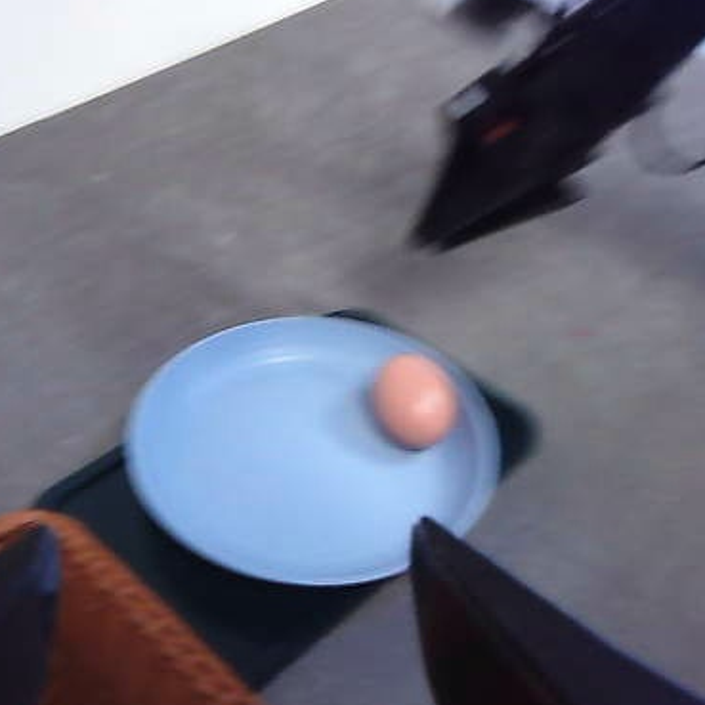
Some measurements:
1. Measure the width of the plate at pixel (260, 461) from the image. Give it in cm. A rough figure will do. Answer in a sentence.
Width-wise, the plate at pixel (260, 461) comes in at 22cm.
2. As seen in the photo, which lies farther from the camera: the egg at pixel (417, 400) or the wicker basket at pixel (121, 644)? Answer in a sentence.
Of the egg at pixel (417, 400) and the wicker basket at pixel (121, 644), the one farther from the camera is the egg.
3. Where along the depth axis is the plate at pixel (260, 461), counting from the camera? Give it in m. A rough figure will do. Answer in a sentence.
Relative to the camera, the plate at pixel (260, 461) sits at a depth of 0.51m.
